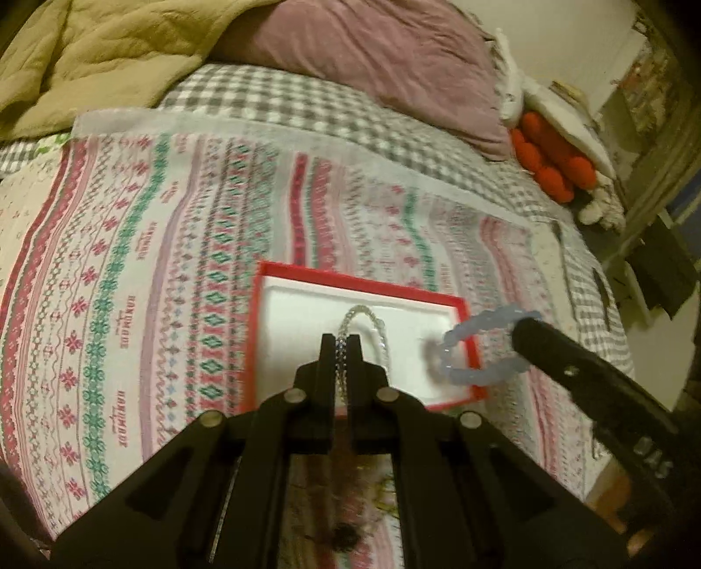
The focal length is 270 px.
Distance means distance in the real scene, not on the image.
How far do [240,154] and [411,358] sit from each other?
0.255m

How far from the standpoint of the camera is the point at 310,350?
0.543 feet

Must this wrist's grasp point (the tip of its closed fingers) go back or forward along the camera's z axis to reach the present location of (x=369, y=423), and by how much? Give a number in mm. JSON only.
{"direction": "back", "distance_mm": 62}

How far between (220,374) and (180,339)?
0.037m

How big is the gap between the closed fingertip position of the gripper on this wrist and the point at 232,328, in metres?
0.095

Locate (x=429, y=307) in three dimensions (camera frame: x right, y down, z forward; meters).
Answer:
(0.076, 0.027, 0.218)

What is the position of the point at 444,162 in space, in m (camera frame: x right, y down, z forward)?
(0.177, -0.192, 0.401)

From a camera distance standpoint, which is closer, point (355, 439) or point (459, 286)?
point (355, 439)

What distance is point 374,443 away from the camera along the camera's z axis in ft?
0.208

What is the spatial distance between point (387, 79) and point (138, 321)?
57.8 centimetres

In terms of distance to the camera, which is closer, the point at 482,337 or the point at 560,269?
the point at 482,337

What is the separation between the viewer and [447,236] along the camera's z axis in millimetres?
353

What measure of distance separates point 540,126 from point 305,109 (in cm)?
84.7

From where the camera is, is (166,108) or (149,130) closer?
(149,130)

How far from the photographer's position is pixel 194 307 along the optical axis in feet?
0.579

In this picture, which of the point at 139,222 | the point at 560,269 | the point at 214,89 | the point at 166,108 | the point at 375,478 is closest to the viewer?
the point at 375,478

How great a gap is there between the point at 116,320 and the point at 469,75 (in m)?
0.831

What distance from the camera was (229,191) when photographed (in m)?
0.251

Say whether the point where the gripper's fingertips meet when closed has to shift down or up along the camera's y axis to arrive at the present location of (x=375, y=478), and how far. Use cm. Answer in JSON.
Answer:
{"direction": "down", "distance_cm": 12.1}

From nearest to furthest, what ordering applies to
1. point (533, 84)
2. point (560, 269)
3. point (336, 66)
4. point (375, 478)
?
point (375, 478) < point (336, 66) < point (560, 269) < point (533, 84)

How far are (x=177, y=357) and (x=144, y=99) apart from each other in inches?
11.38

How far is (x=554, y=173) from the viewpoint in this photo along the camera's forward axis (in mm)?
658

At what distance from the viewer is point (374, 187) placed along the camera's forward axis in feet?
1.031

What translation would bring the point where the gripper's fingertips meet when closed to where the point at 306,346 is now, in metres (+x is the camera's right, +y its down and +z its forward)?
(-0.021, 0.010, 0.036)

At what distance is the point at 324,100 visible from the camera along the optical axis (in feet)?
1.107

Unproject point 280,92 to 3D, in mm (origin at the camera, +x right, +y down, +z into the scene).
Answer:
(-83, -257, 308)

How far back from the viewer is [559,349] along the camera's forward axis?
3.33 inches
